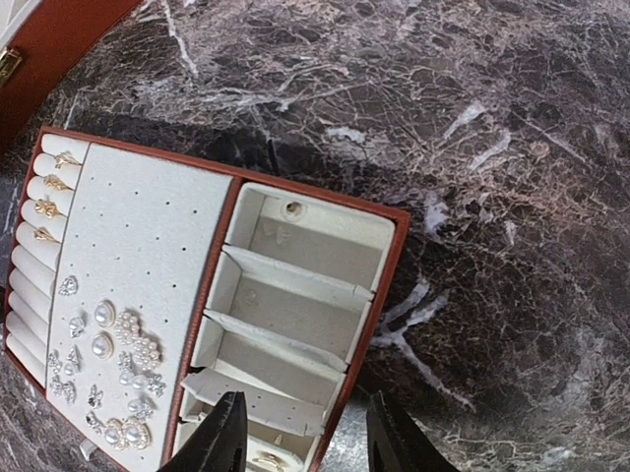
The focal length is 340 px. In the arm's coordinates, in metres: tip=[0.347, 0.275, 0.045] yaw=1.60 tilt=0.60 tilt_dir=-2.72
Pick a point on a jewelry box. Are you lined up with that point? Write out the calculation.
Jewelry box: pixel (178, 280)
Where the gripper would land, going straight down: (326, 378)
Error right in the picture ≈ -0.051 m
Error up in the picture ≈ 0.039 m
Picture right, in the arm's axes = (cos(yaw), sin(yaw)) = (cos(1.60), sin(1.60)) = (-0.029, 1.000)
Picture up, in the arm's axes = (-sin(yaw), cos(yaw)) = (-1.000, -0.029)
Move = error right × picture right + error up × picture up = -0.051 × (-0.029, 1.000) + 0.039 × (-1.000, -0.029) = (-0.038, -0.052) m
New position = tip + move = (0.347, 0.275) + (-0.038, -0.052) = (0.309, 0.223) m
Distance to move = √((-0.038)² + (-0.052)²) = 0.064 m
Lined up (within 0.02 m)? 0.064 ≥ 0.02, so no
